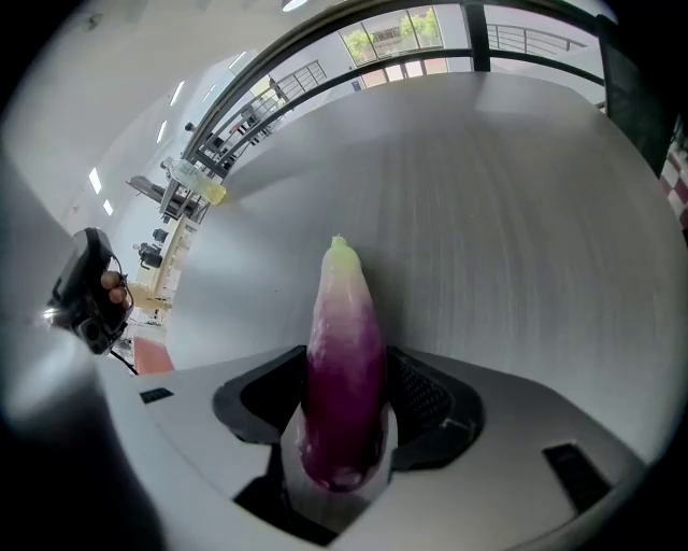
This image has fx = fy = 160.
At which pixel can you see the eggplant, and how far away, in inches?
(345,366), 2.8 inches
